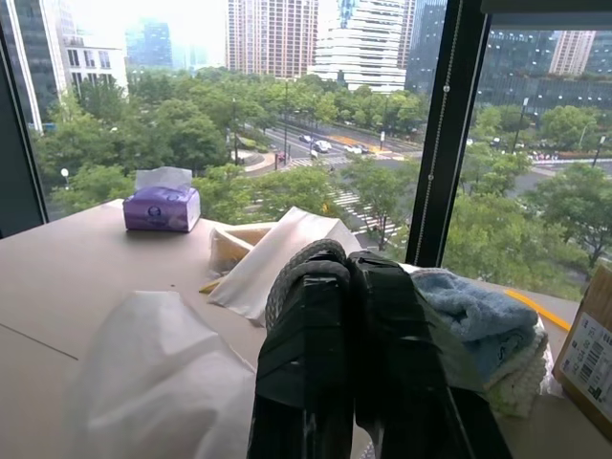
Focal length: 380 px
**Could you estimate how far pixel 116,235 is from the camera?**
0.648 meters

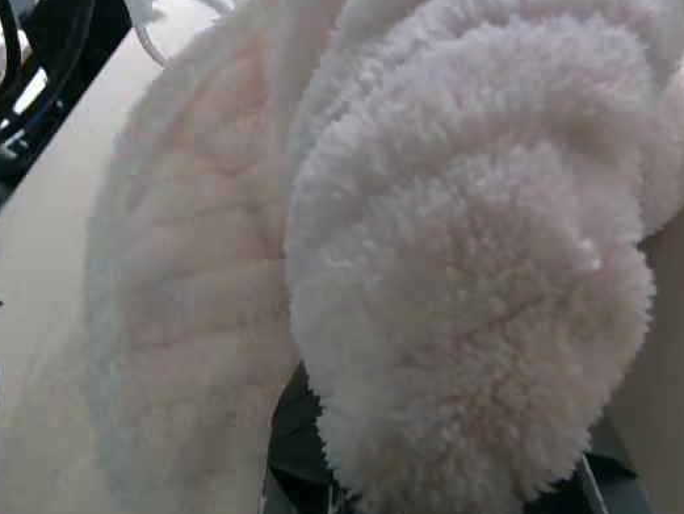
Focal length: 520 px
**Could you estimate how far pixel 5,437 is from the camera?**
0.262 meters

